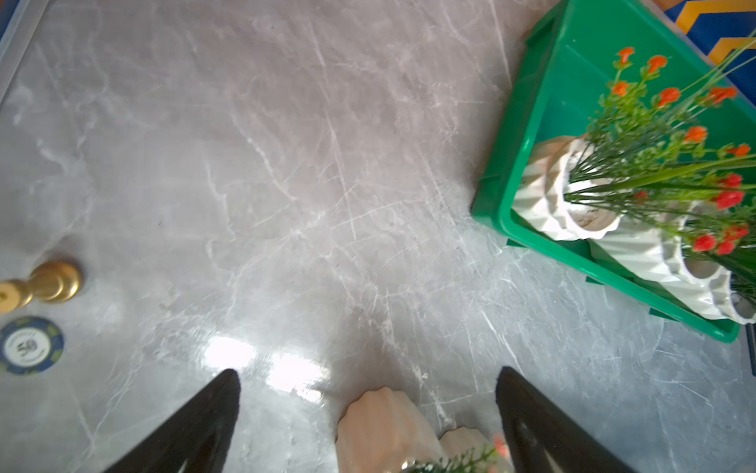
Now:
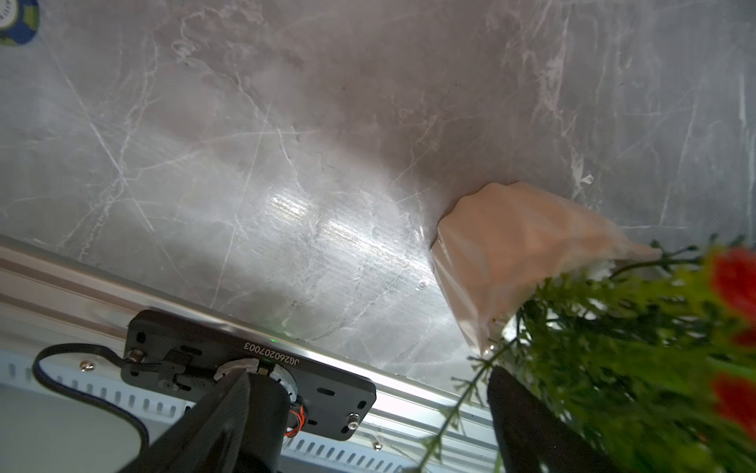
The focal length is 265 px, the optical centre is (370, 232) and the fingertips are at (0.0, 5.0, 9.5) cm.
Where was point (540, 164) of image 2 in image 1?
[394, 374]
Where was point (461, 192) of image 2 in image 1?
[349, 400]
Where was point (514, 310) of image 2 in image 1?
out of view
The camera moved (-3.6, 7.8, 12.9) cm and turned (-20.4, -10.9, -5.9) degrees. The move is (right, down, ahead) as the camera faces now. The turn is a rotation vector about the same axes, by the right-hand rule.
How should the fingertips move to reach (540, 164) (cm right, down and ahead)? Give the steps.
In image 1: (394, 374)
Lens distortion: small, but non-square pixels can throw off triangulation
Depth by eye ≈ 16.6 cm
Right of the camera ≈ 10.6 cm
Down from the camera ≈ -4.0 cm
Offset = (right, down, depth) - fingertips = (10.6, -4.0, 16.6) - (0.0, 5.0, 9.5) = (10.6, -9.0, 7.1) cm
If I closed now, would that point be between the fingertips? no
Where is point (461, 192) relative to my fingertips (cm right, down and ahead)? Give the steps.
In image 1: (349, 400)
Lens distortion: small, but non-square pixels can throw off triangulation
Depth by eye ≈ 17.0 cm
Right of the camera ≈ 5.8 cm
Down from the camera ≈ -2.4 cm
Offset = (right, down, depth) - fingertips = (5.8, -2.4, 17.0) - (0.0, 5.0, 9.5) = (5.8, -7.4, 7.5) cm
If I closed now, would that point be between the fingertips? no
